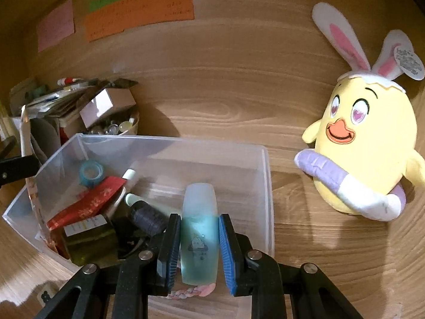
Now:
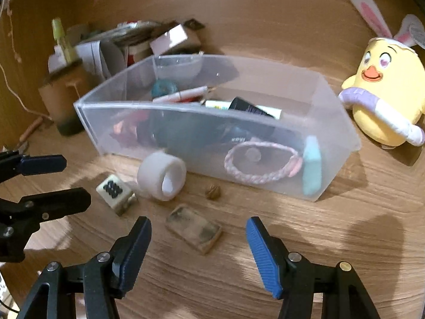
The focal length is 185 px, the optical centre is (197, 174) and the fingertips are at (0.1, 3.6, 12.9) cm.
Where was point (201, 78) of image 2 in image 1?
[133, 150]
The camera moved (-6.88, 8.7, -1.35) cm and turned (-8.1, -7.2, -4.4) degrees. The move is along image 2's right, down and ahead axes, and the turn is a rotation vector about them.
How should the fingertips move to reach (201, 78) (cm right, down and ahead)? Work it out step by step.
In image 1: (133, 150)
Lens distortion: too large to triangulate
Depth ~ 25.4 cm
Right of the camera ~ 0.6 cm
Down from the camera ~ -14.6 cm
From the fingertips = (right, down, depth) - fingertips = (0.6, -14.6, 25.4) - (0.1, 3.6, 12.9) = (0.5, -18.2, 12.5) cm
Is that point where the fingertips would close? no
